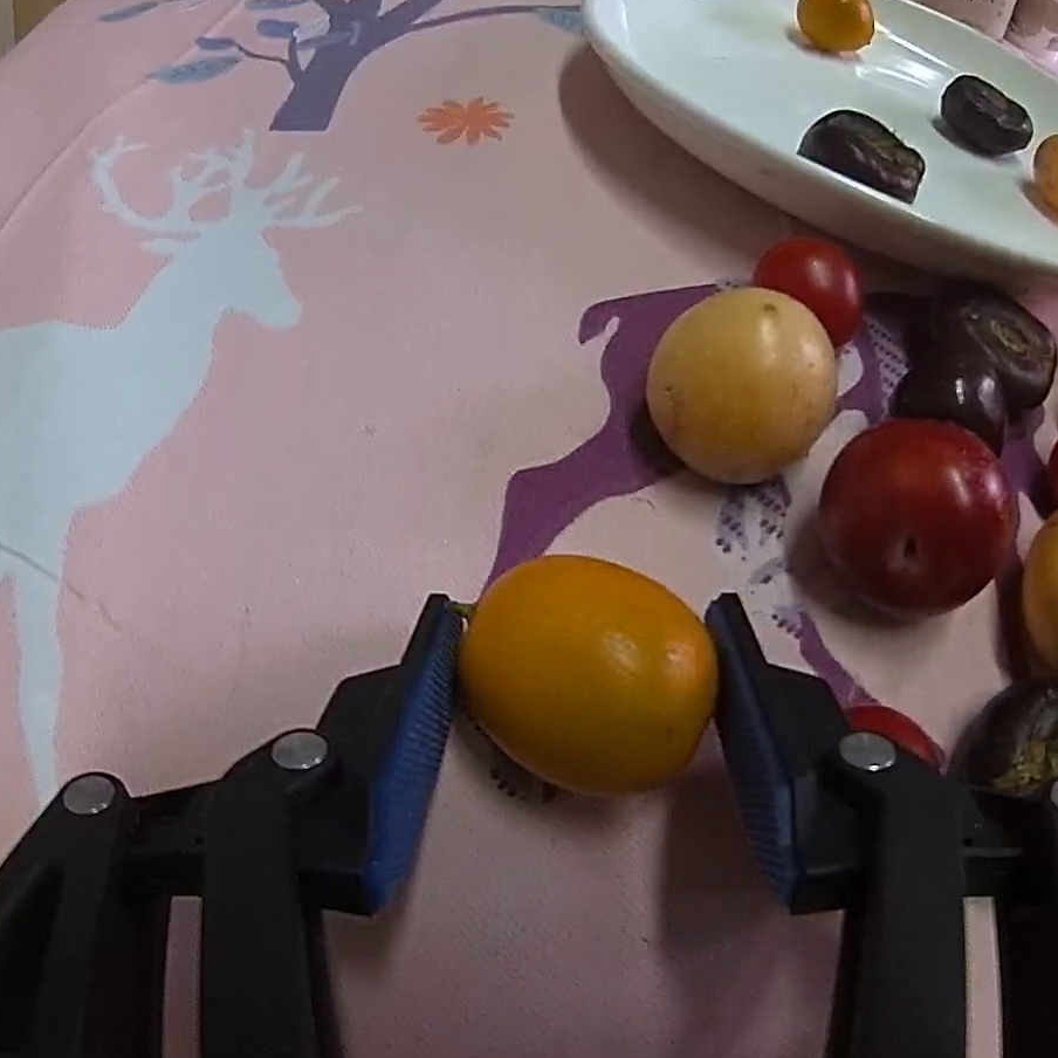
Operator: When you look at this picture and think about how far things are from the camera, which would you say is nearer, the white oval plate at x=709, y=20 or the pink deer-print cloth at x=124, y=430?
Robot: The pink deer-print cloth
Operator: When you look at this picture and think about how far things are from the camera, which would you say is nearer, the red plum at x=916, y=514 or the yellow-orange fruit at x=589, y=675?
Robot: The yellow-orange fruit
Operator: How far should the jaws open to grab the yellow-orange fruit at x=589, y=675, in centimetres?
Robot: Approximately 3.9 cm
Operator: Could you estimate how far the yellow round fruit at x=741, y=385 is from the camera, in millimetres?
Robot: Approximately 134 mm
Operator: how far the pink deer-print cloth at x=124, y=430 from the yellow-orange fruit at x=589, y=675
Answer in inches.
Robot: Approximately 4.8 in
